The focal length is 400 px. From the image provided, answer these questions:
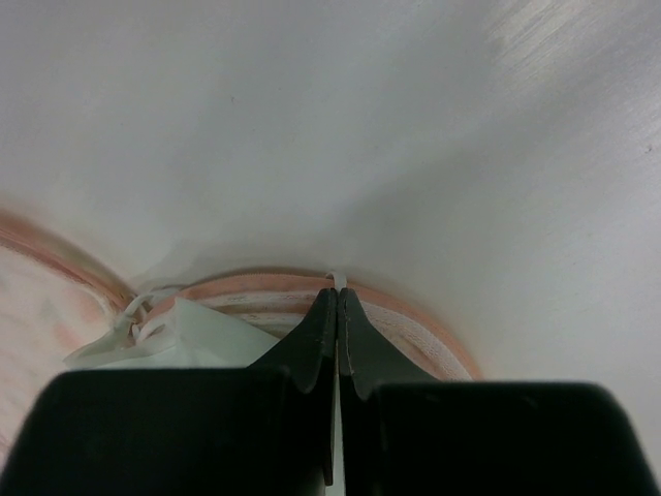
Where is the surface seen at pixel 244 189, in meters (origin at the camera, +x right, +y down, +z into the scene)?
(-0.035, -0.022, 0.153)

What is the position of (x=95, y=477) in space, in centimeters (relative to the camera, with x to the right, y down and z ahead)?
(-1.8, 1.7, 2.9)

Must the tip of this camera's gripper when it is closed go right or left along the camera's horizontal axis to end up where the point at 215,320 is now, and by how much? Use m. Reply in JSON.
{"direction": "left", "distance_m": 0.052}

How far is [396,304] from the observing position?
0.166 m

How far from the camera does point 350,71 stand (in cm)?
12.1

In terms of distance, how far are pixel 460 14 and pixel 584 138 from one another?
0.051 m

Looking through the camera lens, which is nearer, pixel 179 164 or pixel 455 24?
pixel 455 24

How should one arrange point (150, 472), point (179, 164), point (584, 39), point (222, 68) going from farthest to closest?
point (179, 164), point (222, 68), point (584, 39), point (150, 472)

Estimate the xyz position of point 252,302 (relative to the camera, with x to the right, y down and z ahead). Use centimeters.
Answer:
(-3.5, 2.3, 17.1)

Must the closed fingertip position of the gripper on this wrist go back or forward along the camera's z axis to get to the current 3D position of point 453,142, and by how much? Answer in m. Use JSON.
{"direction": "back", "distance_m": 0.023}

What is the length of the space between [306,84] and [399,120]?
0.102 feet

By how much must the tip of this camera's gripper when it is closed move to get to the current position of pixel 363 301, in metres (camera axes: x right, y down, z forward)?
(0.010, 0.002, 0.013)

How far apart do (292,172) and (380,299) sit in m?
0.062

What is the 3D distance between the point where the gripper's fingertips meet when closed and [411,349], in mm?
43

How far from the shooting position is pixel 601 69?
0.107 m

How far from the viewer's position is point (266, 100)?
13.1 cm

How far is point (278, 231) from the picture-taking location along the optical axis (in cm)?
16.1

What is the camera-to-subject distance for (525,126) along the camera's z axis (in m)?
0.119

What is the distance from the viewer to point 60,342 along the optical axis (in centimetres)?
24.4

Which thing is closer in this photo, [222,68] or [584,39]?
[584,39]

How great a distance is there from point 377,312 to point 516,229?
6.1cm

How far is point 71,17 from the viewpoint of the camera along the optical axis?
0.130 m

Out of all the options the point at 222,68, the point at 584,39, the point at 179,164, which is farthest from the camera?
the point at 179,164

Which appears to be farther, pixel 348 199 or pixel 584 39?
pixel 348 199

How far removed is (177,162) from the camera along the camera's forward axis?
0.500 ft

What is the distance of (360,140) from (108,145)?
9.9cm

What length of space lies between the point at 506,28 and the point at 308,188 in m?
0.078
